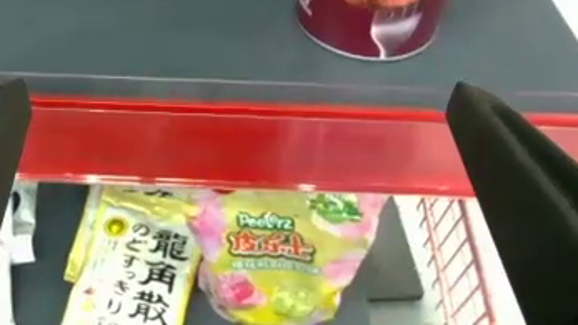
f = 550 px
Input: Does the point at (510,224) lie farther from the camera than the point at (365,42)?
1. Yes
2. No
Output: 2. No
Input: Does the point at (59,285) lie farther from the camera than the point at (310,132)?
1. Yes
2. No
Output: 1. Yes
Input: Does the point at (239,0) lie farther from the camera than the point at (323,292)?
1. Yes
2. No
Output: 2. No
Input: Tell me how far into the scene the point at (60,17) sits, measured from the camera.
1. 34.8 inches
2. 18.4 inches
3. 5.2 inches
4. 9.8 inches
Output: 4. 9.8 inches
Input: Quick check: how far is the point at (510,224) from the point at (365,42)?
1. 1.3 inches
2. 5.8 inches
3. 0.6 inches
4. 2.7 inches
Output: 2. 5.8 inches
